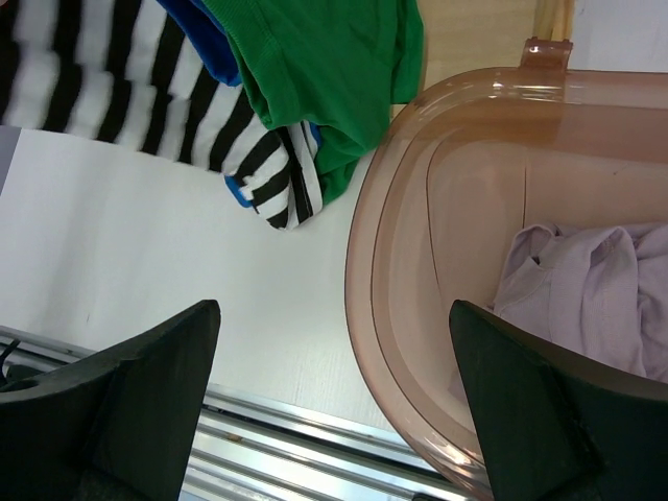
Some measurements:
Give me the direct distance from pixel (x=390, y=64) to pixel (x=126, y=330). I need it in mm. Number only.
480
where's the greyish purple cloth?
it's inside the see-through brownish pink container.
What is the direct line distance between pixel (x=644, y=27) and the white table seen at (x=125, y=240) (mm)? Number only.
684
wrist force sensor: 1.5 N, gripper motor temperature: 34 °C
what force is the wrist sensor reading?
1.5 N
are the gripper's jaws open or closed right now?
open
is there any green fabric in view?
yes, there's a piece of green fabric near the top.
